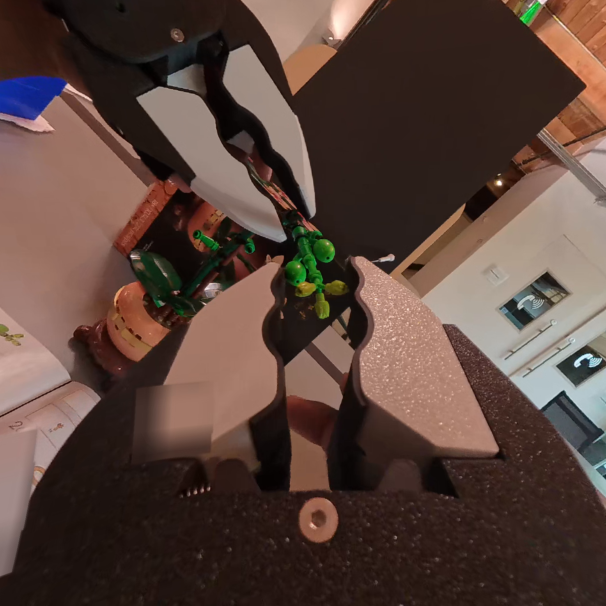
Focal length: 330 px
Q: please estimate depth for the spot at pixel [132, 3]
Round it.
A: 14 centimeters
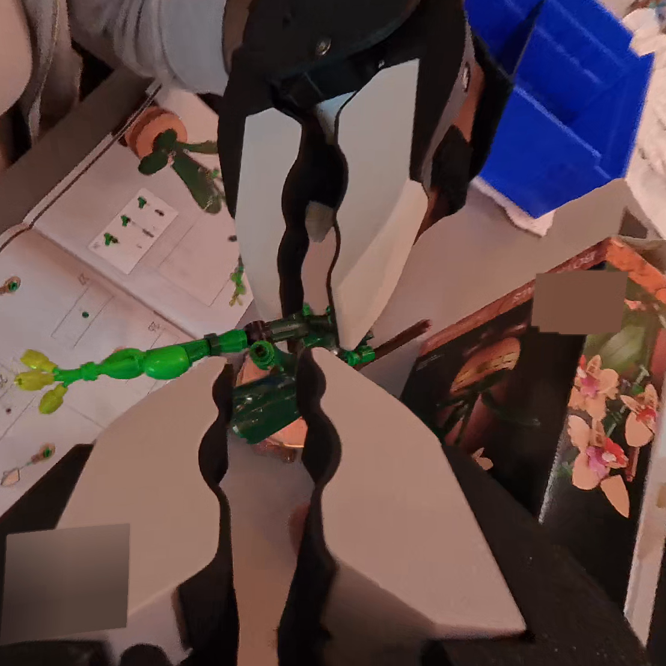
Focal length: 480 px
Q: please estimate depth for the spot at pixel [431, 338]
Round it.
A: 48 centimeters
